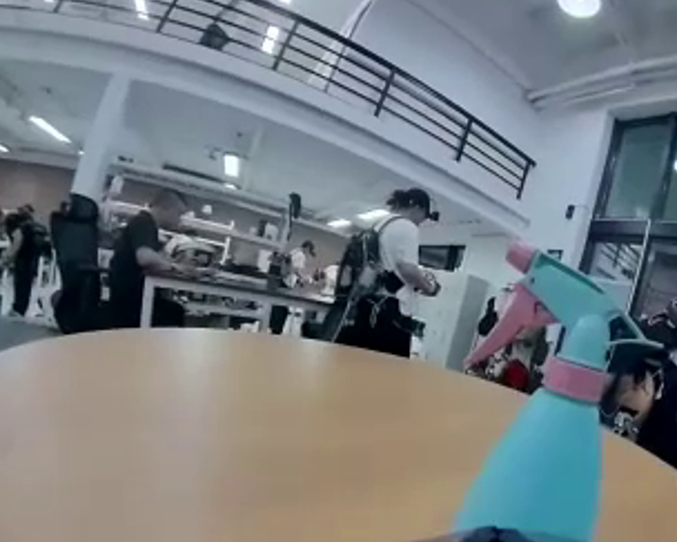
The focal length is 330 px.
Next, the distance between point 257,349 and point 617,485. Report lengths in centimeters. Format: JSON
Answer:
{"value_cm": 64.8}
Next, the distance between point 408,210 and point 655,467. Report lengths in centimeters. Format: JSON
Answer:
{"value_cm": 171.0}
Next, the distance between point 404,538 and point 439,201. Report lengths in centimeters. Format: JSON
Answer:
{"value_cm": 443.2}
